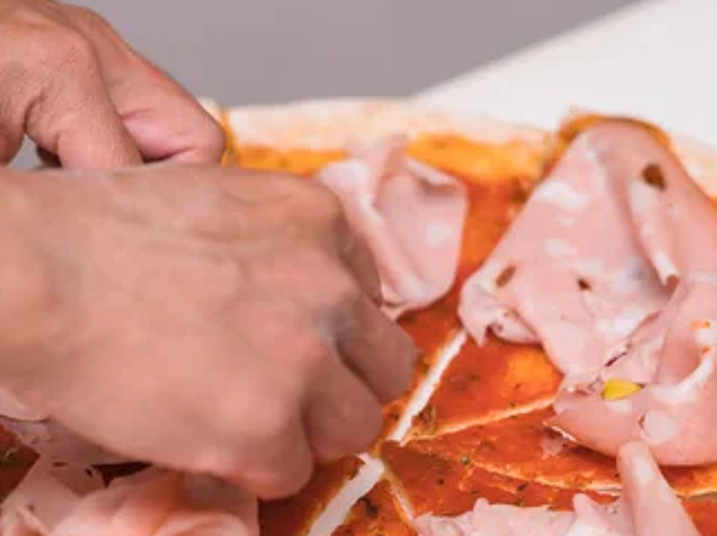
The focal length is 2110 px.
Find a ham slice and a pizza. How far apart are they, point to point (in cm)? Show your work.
Ham slice: at (599, 253), depth ≈ 69.0 cm
Pizza: at (492, 485), depth ≈ 63.0 cm
Offset across the image ≈ 8.3 cm
Depth offset = 69.0 - 63.0 = 6.0 cm
Distance = √(offset across the image² + depth offset²) = √(8.3² + 6.0²) = 10.2 cm
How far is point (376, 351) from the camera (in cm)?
55.4
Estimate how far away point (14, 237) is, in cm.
49.9
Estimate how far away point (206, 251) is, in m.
0.522
